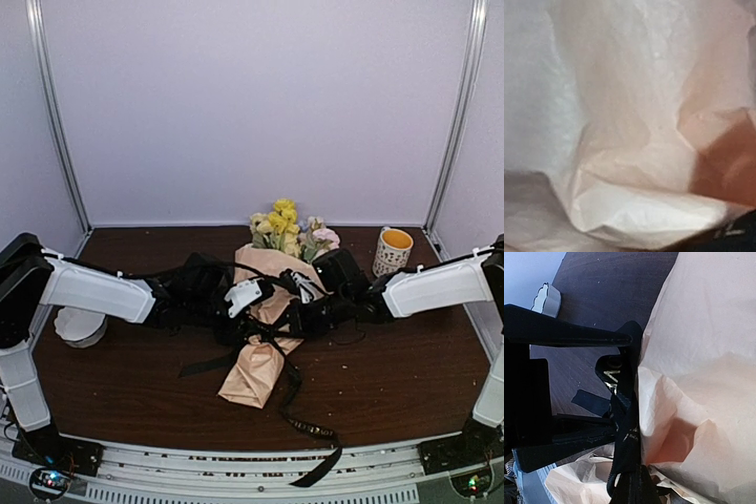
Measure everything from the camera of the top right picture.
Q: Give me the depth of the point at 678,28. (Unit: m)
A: The depth is 0.108 meters.
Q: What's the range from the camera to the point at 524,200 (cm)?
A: About 9.2 centimeters from the camera.
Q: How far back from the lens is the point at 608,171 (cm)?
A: About 9.9 centimeters from the camera.
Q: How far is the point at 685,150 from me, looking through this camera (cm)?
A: Looks like 11.3 centimeters.
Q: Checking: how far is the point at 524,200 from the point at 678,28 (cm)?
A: About 6.3 centimeters.
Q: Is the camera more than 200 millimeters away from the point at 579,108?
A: no
